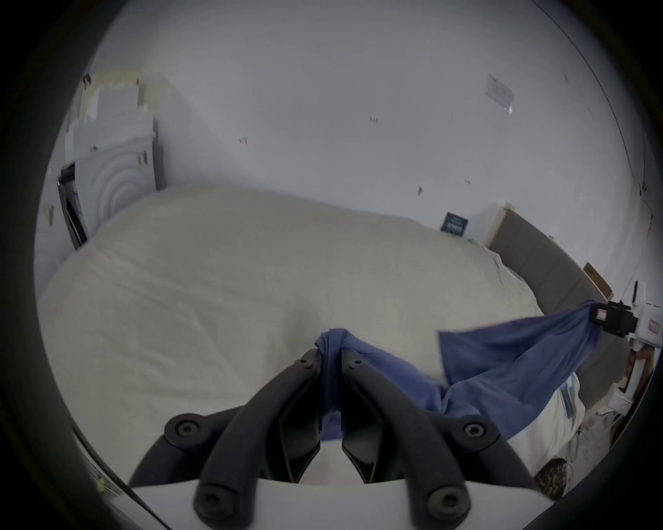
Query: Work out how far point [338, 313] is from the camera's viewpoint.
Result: Approximately 16.1 in
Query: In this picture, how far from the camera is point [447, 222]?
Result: Approximately 40.8 in
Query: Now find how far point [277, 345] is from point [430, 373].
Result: Approximately 12.0 in
